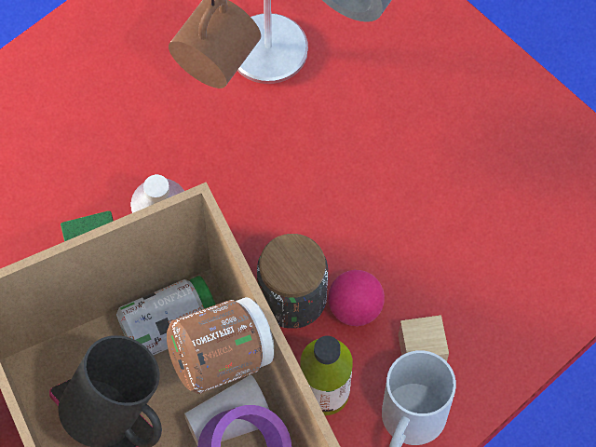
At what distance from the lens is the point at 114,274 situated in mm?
1812

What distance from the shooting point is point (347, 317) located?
1.853 meters

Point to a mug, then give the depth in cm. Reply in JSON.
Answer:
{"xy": [417, 393], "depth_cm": 185.8}

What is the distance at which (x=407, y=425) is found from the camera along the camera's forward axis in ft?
5.739

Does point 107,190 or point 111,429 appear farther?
point 107,190

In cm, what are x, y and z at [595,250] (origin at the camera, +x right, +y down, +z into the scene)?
(37.9, 3.5, 194.4)

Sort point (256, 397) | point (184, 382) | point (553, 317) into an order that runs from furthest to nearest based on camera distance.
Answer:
point (553, 317) > point (256, 397) > point (184, 382)

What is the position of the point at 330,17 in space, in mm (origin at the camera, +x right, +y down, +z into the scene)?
(44, -283, 2092)

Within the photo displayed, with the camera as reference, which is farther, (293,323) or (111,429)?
(293,323)

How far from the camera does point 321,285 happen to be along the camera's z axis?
1822 millimetres

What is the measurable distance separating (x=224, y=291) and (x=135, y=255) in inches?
5.80

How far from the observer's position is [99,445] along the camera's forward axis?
1737 millimetres

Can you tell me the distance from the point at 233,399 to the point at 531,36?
4.616 ft

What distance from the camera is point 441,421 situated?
1784 millimetres

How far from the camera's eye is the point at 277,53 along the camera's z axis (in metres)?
2.050

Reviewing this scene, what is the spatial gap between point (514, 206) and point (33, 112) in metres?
0.647

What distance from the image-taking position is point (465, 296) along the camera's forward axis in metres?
1.916

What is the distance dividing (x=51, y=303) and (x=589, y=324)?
664mm
